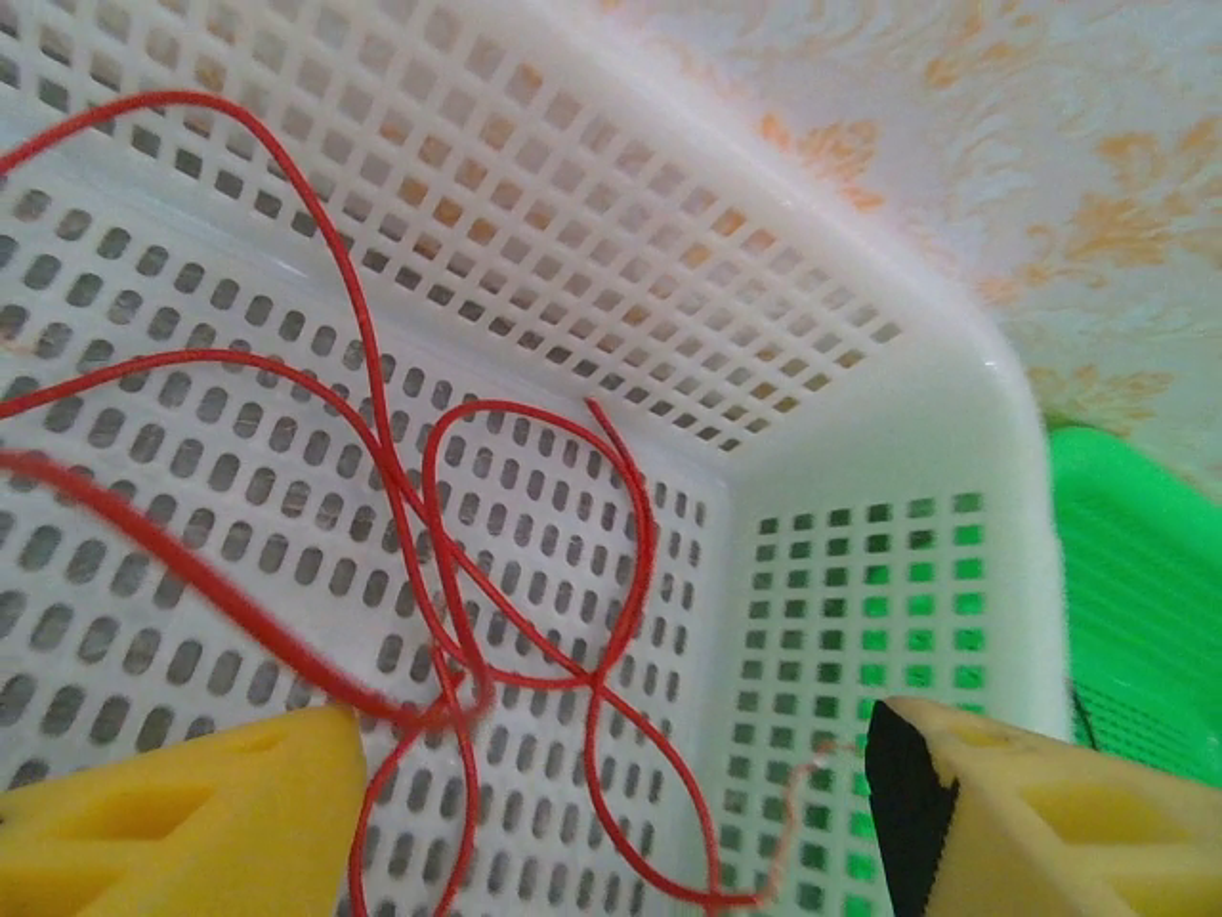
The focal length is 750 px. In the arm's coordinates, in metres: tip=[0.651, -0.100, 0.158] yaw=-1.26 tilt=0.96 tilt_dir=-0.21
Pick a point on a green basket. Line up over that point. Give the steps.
Green basket: at (1138, 533)
Spot straight below the gripper: (336, 734)
Gap right in the image ≈ 0.279 m
Gap up in the image ≈ 0.070 m
Image right, in the arm's axes = (cos(yaw), sin(yaw)) = (cos(-1.26), sin(-1.26)) = (0.306, -0.952)
Image up, in the arm's axes = (-sin(yaw), cos(yaw)) = (0.952, 0.306)
Move = gap right × image right + gap up × image up = 0.279 × (0.306, -0.952) + 0.070 × (0.952, 0.306) = (0.152, -0.244) m
Target = tip + move = (0.651, -0.100) + (0.152, -0.244) = (0.803, -0.344) m
Distance to move = √(0.152² + (-0.244)²) = 0.287 m
Lined up before the move (within 0.02 m)? 0.287 ≥ 0.02, so no
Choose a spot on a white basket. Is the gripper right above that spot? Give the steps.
White basket: at (562, 228)
Spot straight below the gripper: (336, 734)
Gap right in the image ≈ 0.031 m
Gap up in the image ≈ 0.131 m
Image right, in the arm's axes = (cos(yaw), sin(yaw)) = (cos(-1.26), sin(-1.26)) = (0.306, -0.952)
Image up, in the arm's axes = (-sin(yaw), cos(yaw)) = (0.952, 0.306)
Move = gap right × image right + gap up × image up = 0.031 × (0.306, -0.952) + 0.131 × (0.952, 0.306) = (0.134, 0.011) m
Target = tip + move = (0.651, -0.100) + (0.134, 0.011) = (0.785, -0.089) m
Distance to move = √(0.134² + 0.011²) = 0.134 m
Lined up (within 0.02 m)? 0.134 ≥ 0.02, so no
